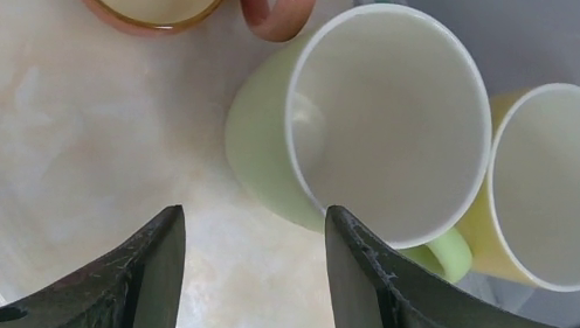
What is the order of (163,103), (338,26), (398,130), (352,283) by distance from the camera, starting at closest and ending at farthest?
1. (352,283)
2. (338,26)
3. (398,130)
4. (163,103)

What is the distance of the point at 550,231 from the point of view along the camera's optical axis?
0.228 metres

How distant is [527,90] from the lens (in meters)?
0.194

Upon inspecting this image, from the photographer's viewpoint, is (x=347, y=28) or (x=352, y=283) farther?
(x=347, y=28)

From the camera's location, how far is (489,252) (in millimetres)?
196

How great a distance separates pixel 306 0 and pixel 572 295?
242 millimetres

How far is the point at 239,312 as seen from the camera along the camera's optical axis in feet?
0.829

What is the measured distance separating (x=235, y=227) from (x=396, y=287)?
17.2 cm

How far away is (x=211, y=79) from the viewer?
25.1 cm

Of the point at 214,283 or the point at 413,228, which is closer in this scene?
the point at 413,228

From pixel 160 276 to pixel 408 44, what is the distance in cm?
12.2

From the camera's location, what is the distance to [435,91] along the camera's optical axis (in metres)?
0.192

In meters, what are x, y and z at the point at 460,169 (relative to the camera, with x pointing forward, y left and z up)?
(0.187, -0.062, -0.002)

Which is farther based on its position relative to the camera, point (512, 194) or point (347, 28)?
point (512, 194)

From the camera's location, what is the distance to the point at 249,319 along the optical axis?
254mm

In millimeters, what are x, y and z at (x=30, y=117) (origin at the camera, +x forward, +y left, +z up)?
(218, 115, 21)

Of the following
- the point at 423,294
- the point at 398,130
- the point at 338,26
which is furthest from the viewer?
the point at 398,130

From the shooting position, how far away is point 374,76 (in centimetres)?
21.1

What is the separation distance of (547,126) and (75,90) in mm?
208

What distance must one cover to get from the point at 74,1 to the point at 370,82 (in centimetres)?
14.0

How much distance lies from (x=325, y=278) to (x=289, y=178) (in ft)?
0.417

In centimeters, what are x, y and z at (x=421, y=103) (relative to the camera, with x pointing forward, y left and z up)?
(20.0, -5.1, 2.4)

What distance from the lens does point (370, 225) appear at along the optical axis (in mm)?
188
